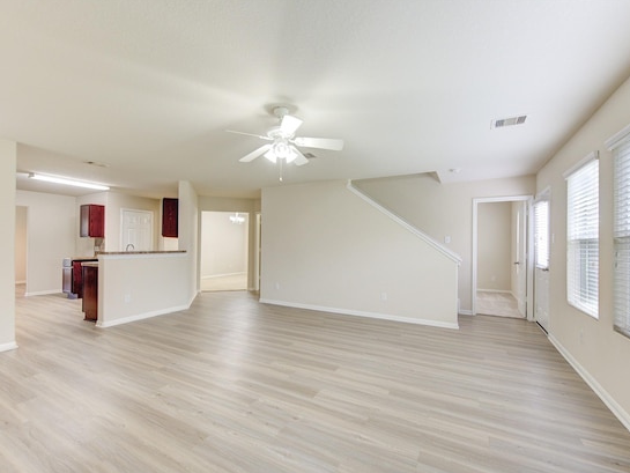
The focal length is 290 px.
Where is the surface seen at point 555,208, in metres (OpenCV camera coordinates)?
(3.05, -0.35, 3.77)

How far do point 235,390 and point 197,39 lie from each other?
2530 mm

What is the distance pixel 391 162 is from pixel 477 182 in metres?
2.15

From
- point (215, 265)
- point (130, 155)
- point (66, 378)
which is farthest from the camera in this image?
point (215, 265)

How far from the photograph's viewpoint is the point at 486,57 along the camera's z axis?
180 cm

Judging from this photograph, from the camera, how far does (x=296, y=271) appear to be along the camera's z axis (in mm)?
5732

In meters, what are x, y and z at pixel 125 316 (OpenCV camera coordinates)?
(-2.95, 1.24, 4.33)

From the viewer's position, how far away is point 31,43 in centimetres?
161

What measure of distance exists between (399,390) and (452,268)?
263 centimetres

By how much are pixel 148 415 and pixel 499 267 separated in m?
8.41

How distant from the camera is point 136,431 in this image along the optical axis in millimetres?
1808

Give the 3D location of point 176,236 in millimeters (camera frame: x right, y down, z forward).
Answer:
(-3379, 5, 6821)

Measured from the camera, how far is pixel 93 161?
161 inches

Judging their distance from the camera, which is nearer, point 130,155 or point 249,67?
point 249,67

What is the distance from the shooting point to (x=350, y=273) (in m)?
5.22

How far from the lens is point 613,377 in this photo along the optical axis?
2266mm

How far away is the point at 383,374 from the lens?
9.09 feet

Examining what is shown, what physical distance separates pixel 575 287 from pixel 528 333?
1.37 m

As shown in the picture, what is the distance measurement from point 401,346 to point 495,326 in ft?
6.44

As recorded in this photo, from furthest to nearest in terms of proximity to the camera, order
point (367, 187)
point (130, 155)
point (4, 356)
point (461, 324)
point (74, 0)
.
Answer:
point (367, 187) > point (461, 324) > point (130, 155) > point (4, 356) > point (74, 0)

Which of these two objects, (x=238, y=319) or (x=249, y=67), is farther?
(x=238, y=319)

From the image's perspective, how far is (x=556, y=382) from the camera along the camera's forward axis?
2697 millimetres

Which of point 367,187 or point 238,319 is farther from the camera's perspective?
point 367,187
